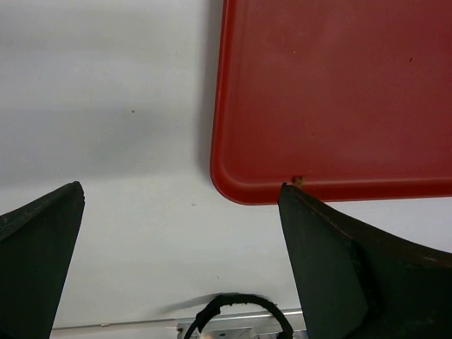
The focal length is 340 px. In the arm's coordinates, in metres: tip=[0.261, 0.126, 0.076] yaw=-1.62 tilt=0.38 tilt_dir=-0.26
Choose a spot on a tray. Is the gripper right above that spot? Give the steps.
Tray: at (343, 98)
Spot straight below the gripper: (173, 123)
Gap right in the picture ≈ 0.108 m
Gap up in the picture ≈ 0.013 m
Picture right, in the arm's axes = (cos(yaw), sin(yaw)) = (cos(-1.62), sin(-1.62)) = (-0.049, -0.999)
Picture up, in the arm's axes = (-sin(yaw), cos(yaw)) = (0.999, -0.049)
Move = gap right · picture right + gap up · picture up = 0.108 · (-0.049, -0.999) + 0.013 · (0.999, -0.049) = (0.008, -0.109) m
Target = tip + move = (0.261, 0.126) + (0.008, -0.109) = (0.269, 0.017) m
Length of the move = √(0.008² + (-0.109)²) = 0.109 m
Lined up (within 0.02 m)? 0.109 ≥ 0.02, so no
